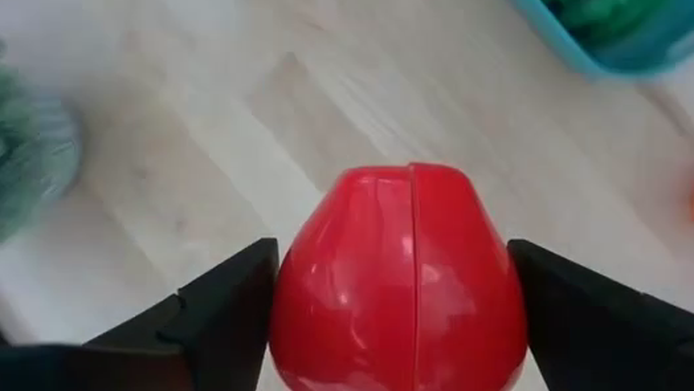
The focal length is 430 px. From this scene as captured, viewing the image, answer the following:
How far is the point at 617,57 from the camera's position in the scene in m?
0.222

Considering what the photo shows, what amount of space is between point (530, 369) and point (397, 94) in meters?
0.194

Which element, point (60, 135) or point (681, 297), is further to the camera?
point (60, 135)

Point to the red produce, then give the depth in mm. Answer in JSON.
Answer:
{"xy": [396, 293], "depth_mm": 79}

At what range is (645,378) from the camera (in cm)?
6.2

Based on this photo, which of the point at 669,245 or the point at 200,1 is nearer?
the point at 669,245

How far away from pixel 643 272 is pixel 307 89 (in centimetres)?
23.5

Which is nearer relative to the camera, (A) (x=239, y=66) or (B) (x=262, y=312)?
(B) (x=262, y=312)

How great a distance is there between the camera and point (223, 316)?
0.232ft

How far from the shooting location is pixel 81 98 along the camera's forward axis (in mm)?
331

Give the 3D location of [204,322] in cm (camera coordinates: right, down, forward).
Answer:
(-2.2, 1.9, 6.6)

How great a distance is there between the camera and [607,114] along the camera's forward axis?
242 millimetres

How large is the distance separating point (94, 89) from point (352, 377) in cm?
33.4

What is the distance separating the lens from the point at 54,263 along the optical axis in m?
0.354

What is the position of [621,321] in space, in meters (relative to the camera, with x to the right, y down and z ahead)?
(0.043, 0.020, 0.066)

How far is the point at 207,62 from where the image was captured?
0.302m

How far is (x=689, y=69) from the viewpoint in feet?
0.750

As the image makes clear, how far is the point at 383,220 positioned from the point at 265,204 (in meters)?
0.227
